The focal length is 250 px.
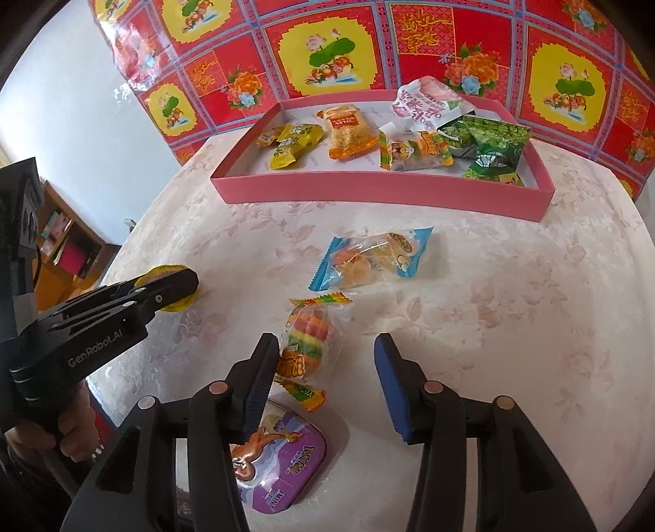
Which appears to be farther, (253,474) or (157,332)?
(157,332)

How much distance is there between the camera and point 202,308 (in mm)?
164

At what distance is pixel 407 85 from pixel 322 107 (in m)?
0.114

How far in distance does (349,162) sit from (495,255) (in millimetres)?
146

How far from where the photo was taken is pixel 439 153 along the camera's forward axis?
0.168m

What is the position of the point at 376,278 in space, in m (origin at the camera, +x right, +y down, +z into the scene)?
(0.026, 0.002, 0.136)

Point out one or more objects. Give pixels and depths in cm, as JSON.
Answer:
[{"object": "rainbow candy bag", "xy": [309, 340], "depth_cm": 11.0}, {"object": "round table", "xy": [512, 327], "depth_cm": 11.1}]

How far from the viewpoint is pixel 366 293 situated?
0.144m

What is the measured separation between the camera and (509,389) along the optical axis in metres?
0.095

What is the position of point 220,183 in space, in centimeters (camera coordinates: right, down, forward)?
(-9.4, -8.0, 19.5)

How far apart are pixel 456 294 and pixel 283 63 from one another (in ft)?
1.032

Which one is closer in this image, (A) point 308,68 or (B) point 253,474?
(B) point 253,474

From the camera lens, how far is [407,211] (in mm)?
168

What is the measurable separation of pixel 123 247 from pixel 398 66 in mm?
391

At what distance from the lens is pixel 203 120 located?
32.3cm

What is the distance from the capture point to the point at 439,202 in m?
0.159

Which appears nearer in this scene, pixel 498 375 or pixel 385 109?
pixel 498 375

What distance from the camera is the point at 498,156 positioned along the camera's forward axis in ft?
0.433
